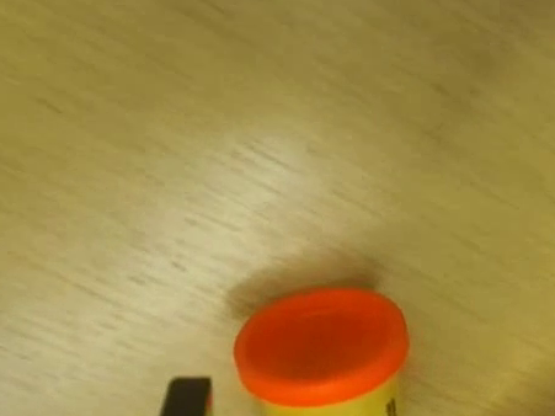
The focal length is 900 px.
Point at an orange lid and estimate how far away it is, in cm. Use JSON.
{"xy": [324, 344], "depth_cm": 25.9}
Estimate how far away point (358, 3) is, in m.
0.253
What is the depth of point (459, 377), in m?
0.300
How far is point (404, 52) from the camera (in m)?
0.259
